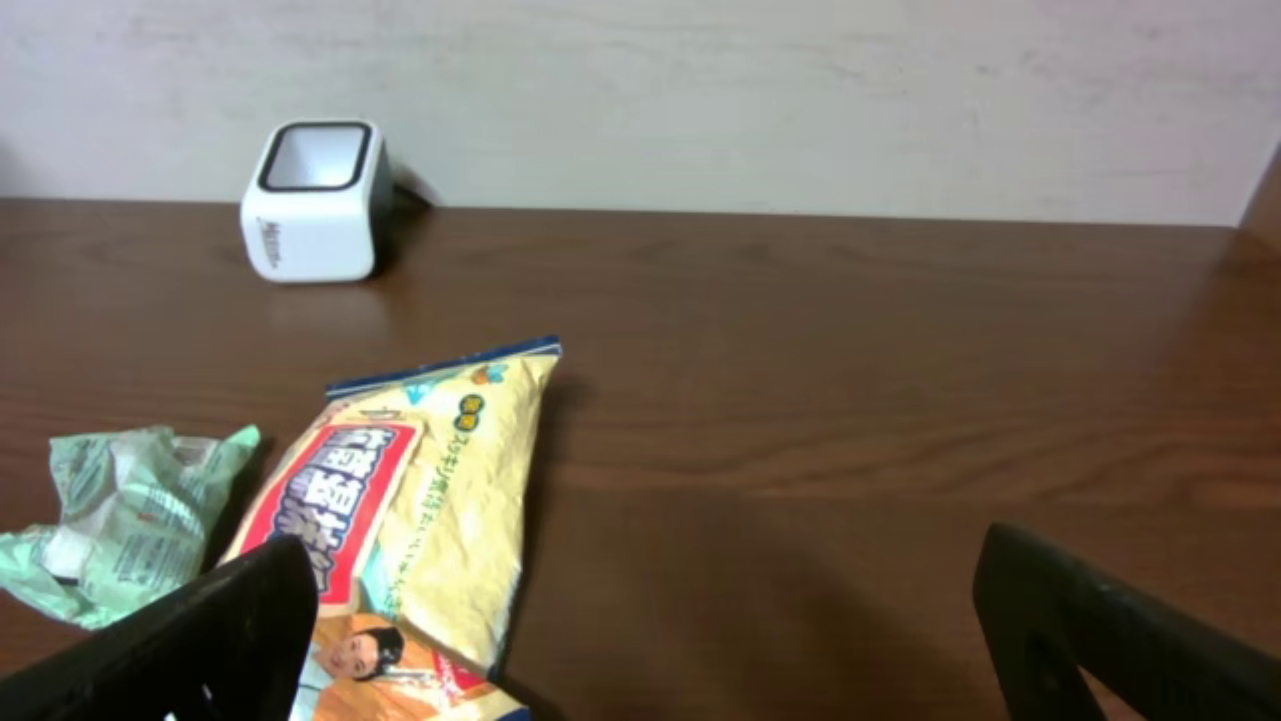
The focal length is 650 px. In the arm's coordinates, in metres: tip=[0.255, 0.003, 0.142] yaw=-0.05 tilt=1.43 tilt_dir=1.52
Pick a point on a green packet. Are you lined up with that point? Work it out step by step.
Green packet: pixel (145, 479)
Going straight down, the gripper lands: below the image
Offset right in the image ≈ -0.198 m
Offset up in the image ≈ 0.128 m
Image right, in the arm's axes = (cos(yaw), sin(yaw)) = (cos(-0.05), sin(-0.05)) = (0.999, -0.050)
Image up, in the arm's axes = (-sin(yaw), cos(yaw)) = (0.050, 0.999)
Move = offset right × image right + offset up × image up = -0.198 × (0.999, -0.050) + 0.128 × (0.050, 0.999) = (-0.191, 0.138) m
Goal = tip + move = (0.255, 0.003) + (-0.191, 0.138) = (0.064, 0.141) m
Length of the move = √((-0.191)² + 0.138²) = 0.236 m
Lined up (within 0.02 m)? 0.236 ≥ 0.02, so no
